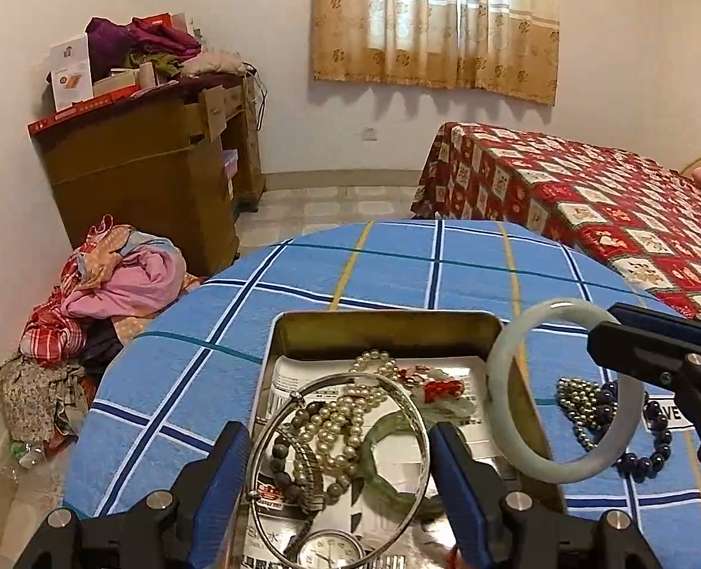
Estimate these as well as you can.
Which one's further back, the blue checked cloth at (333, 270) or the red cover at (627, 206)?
the red cover
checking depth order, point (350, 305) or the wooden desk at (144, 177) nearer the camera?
point (350, 305)
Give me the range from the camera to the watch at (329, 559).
0.134 m
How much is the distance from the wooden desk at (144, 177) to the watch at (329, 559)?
1.155 m
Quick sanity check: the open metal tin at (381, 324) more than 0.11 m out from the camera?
yes
